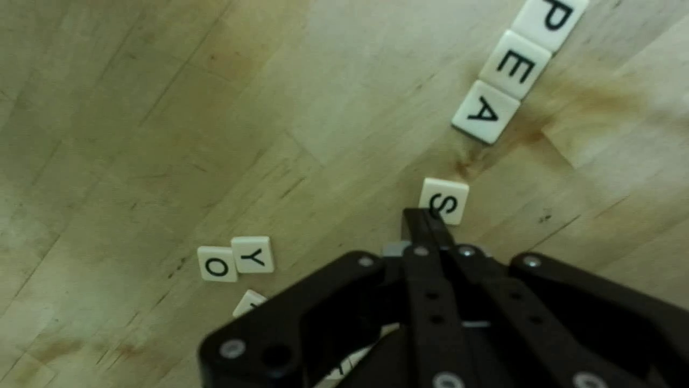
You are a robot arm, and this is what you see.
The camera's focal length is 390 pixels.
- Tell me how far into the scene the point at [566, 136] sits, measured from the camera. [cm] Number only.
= 15
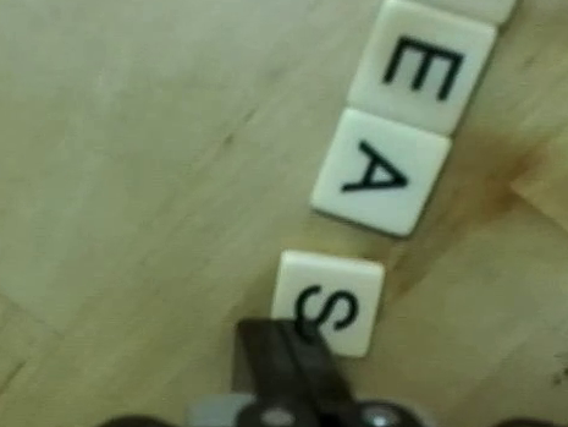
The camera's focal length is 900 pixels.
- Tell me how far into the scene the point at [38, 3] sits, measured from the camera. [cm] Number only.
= 15
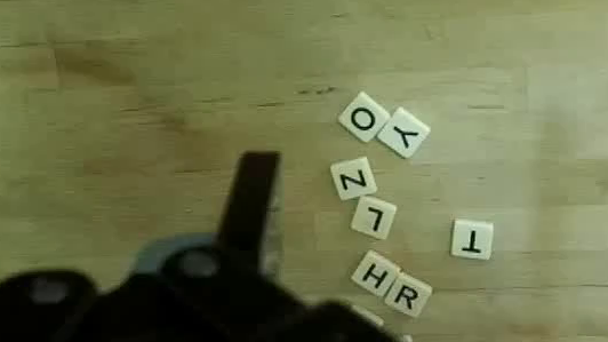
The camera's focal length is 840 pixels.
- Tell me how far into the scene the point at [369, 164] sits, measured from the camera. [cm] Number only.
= 41
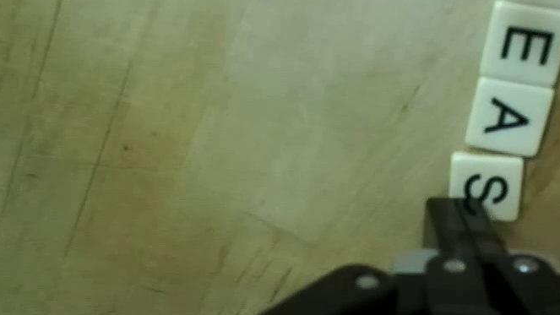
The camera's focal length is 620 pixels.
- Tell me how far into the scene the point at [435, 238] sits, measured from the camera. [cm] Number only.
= 15
